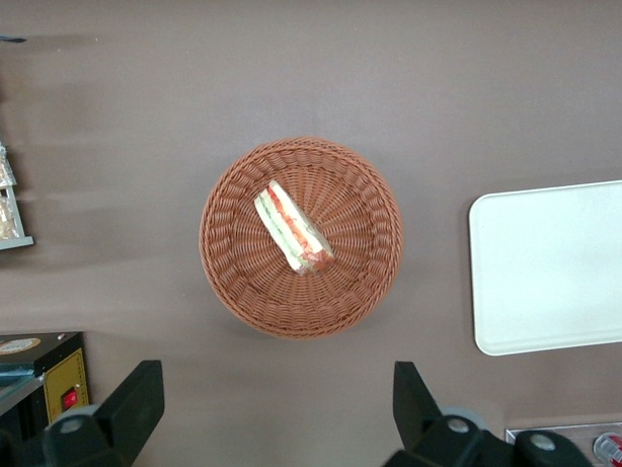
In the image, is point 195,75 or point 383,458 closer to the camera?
point 195,75

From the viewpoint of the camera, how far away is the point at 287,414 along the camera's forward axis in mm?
652

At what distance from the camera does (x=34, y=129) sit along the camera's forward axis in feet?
1.959

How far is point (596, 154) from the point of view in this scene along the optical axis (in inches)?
24.22

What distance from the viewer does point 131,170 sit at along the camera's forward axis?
0.606 m

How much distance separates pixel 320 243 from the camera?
0.509 m

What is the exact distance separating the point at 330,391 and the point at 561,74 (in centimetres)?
61.8

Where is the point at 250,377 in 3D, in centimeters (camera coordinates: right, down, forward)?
(-10.0, 23.8, 64.4)

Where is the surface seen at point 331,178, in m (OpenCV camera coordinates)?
(0.031, -0.083, 0.597)

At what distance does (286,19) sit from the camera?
586mm

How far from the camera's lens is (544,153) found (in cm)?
61.4

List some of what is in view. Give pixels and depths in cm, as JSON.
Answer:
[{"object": "basket", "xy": [231, 258], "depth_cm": 60.6}, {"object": "tray", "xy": [550, 266], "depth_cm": 63.2}, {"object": "red switch", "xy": [70, 399], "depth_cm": 57.9}]

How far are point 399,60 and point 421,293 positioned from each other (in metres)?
0.363

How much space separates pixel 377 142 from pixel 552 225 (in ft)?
1.023

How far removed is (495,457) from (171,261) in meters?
0.589

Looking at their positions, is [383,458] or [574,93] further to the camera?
[383,458]

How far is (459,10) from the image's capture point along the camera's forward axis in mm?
589

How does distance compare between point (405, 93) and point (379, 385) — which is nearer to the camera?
point (405, 93)
